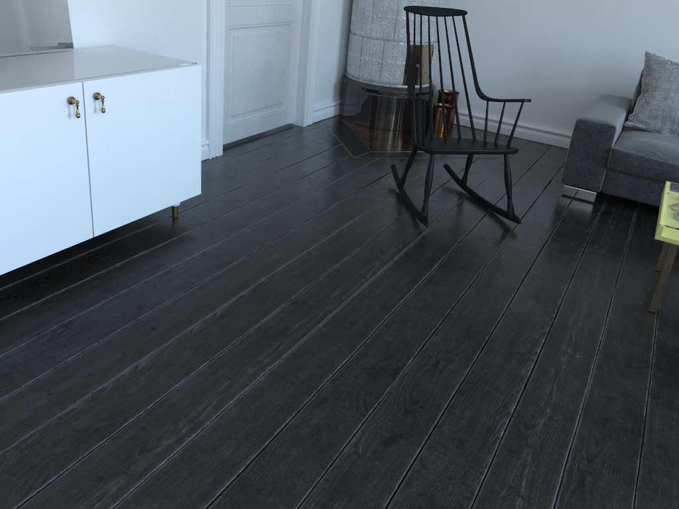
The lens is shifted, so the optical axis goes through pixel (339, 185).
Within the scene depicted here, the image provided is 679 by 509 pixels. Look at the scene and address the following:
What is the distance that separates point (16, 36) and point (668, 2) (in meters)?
3.93

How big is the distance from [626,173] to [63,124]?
114 inches

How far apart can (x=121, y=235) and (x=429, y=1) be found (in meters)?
2.84

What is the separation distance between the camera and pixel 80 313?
2.01 metres

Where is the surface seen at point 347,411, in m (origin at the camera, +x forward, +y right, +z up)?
(1.69, 0.02, -0.65)

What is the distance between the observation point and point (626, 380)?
6.34ft

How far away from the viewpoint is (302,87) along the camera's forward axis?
171 inches

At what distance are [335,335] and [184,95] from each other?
122 centimetres

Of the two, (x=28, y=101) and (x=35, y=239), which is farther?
(x=35, y=239)

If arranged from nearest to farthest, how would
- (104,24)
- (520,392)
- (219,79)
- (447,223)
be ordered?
(520,392) → (104,24) → (447,223) → (219,79)

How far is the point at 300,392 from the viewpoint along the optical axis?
174 centimetres

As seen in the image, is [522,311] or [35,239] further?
[522,311]

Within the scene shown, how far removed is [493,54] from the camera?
4.64m

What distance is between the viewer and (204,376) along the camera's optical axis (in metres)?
1.77

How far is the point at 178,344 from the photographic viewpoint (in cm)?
190

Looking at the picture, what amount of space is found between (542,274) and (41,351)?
77.7 inches

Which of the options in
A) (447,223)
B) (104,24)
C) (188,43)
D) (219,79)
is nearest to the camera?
(104,24)

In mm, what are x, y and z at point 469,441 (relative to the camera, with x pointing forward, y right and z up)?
(1622, 360, -712)

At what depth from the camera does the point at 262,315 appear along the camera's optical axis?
2093mm

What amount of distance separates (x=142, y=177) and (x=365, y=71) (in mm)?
2456

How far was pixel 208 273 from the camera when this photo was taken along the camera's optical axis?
233 cm

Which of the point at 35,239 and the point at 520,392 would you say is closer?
the point at 520,392

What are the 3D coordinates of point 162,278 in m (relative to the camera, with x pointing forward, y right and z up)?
(2.26, -0.69, -0.36)
